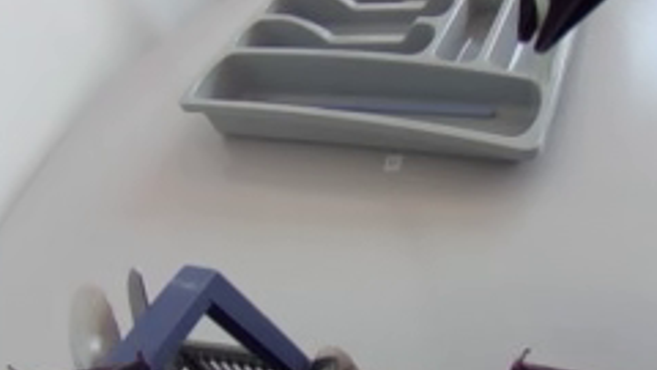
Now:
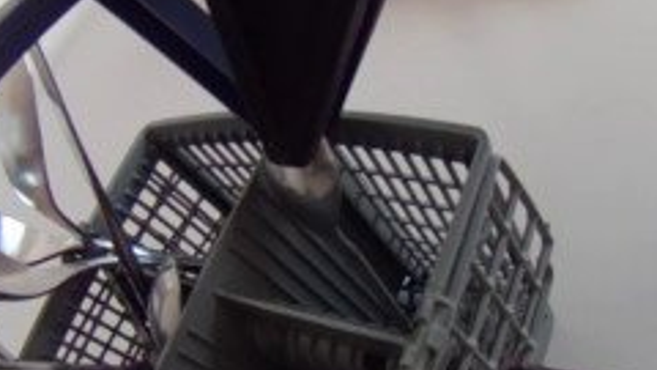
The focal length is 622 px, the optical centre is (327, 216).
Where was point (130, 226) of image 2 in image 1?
out of view
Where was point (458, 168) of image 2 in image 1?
out of view
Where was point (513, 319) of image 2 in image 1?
out of view
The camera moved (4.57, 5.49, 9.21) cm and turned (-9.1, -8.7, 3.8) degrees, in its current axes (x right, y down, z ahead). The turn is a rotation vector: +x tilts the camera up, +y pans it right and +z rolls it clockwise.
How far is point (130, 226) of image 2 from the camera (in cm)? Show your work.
Same point in image 1: out of view, so can't triangulate
Depth ≈ 24.1 cm
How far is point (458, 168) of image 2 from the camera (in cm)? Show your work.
Same point in image 1: out of view, so can't triangulate
Depth ≈ 17.6 cm
